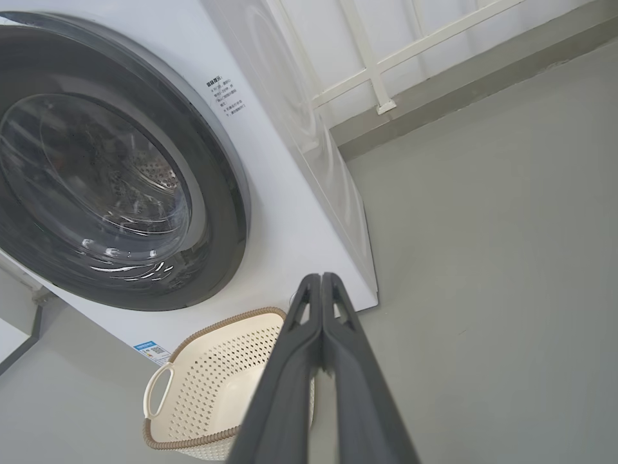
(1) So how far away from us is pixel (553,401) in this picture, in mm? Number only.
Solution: 364
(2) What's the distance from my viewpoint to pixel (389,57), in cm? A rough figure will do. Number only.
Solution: 99
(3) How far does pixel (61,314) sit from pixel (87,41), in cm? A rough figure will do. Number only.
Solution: 170
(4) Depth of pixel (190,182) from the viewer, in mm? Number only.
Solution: 409
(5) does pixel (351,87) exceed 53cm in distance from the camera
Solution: Yes
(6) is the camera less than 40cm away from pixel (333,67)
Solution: No
